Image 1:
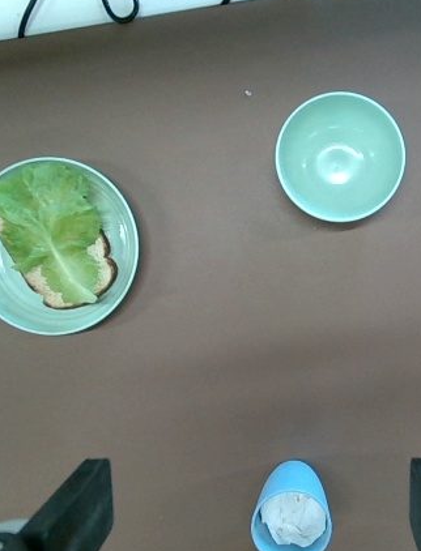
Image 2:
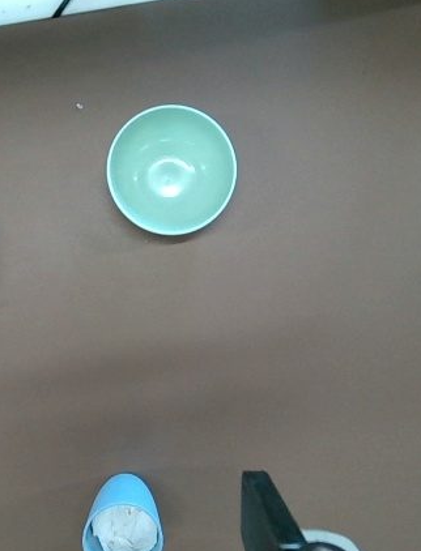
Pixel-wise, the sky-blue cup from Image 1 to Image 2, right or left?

left

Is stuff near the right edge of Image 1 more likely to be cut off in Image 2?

no

